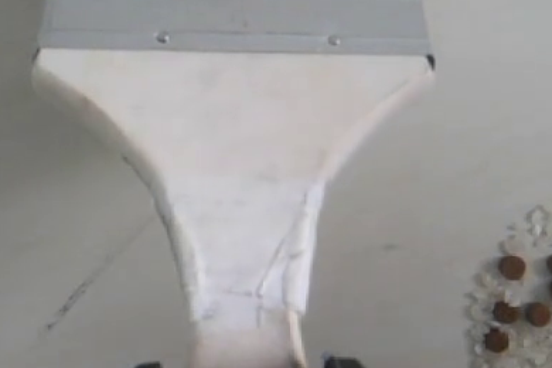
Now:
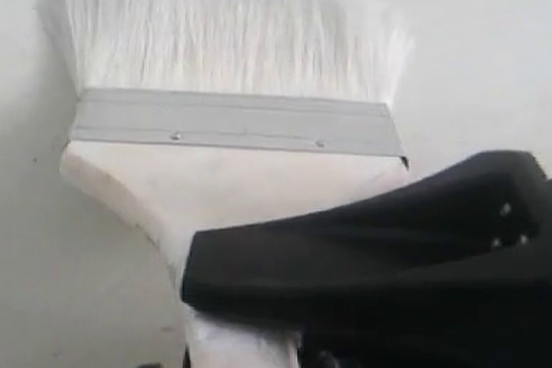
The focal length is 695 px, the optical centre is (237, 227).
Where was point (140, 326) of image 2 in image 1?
[358, 242]
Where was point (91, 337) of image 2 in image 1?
hidden
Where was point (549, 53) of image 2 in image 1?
out of view
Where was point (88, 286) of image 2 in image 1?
hidden
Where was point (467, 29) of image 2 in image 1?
out of view
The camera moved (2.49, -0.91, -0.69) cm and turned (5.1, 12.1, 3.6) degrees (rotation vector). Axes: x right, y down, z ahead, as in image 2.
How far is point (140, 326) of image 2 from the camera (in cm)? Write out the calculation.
In image 1: (358, 242)
Lens distortion: small
With the camera's turn undone = (358, 242) rotated by (-5.1, -12.1, -3.6) degrees = (213, 301)
Parallax in x = 213 − 140 = 73 px
Pixels from centre = 213 − 237 = -24 px
Depth = (focal length × move right − pixels from centre × move ahead) ÷ parallax = (695 × 2.49 − (-24) × (-0.69)) ÷ 73 = (1730.55 − 16.56) ÷ 73 = 1713.99 ÷ 73 = 23.5 cm
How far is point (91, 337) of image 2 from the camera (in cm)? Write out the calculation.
In image 1: hidden, so can't triangulate
Depth by eye ≈ 23.7 cm
